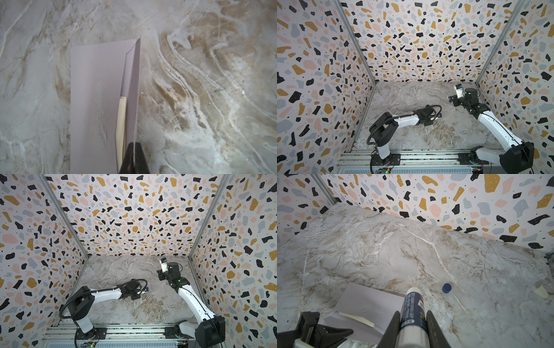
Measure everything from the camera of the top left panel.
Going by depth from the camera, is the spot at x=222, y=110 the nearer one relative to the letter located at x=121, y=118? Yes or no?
Yes
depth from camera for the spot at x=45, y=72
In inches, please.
7.6 in
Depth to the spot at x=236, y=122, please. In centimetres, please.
10.5 cm
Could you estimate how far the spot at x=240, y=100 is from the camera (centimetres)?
10.5 cm
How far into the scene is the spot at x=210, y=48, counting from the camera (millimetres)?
116 mm
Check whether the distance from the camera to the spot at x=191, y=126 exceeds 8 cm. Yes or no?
Yes
